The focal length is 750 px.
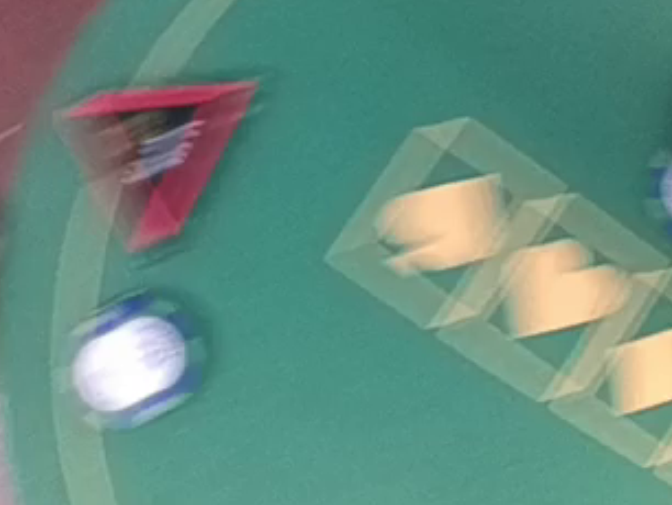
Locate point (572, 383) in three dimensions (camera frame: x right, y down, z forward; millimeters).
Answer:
(78, 45, 239)

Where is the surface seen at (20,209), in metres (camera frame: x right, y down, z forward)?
(-0.118, -0.014, 0.262)

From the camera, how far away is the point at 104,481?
0.827 feet

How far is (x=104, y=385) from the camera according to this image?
0.798ft

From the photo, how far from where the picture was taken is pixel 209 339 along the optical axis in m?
0.25

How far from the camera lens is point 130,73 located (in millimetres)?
261

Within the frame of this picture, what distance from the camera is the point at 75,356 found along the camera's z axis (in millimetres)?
246

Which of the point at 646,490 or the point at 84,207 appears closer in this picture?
the point at 646,490

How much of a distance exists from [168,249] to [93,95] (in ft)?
0.21

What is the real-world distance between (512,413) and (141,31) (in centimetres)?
18.9

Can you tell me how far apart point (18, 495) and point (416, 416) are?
0.15m

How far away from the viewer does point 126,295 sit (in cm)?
25.5

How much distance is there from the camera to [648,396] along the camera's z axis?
236 mm

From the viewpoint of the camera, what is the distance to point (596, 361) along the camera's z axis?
0.24 m

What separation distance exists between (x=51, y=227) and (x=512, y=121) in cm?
16.9

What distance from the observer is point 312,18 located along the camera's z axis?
256 mm

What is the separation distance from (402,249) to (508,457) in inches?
3.11

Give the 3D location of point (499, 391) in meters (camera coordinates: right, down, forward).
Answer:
(0.054, 0.047, 0.241)

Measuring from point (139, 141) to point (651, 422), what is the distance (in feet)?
0.66
